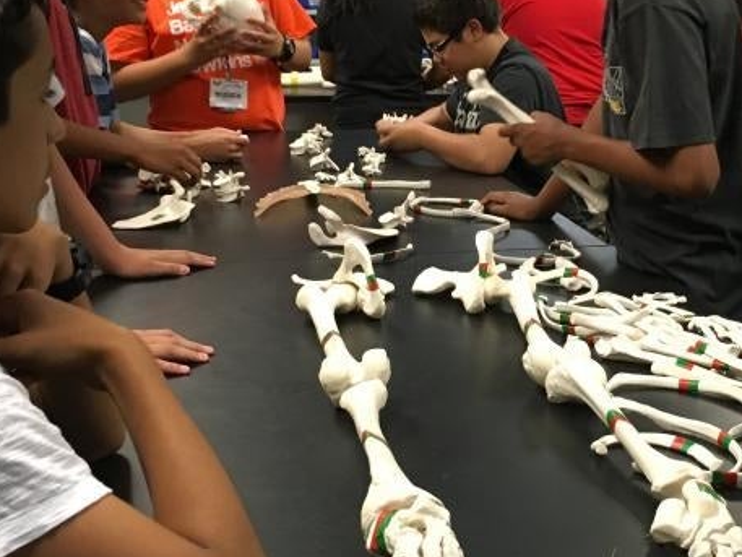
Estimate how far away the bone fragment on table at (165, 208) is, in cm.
239.3
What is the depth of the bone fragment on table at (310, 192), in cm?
253.5
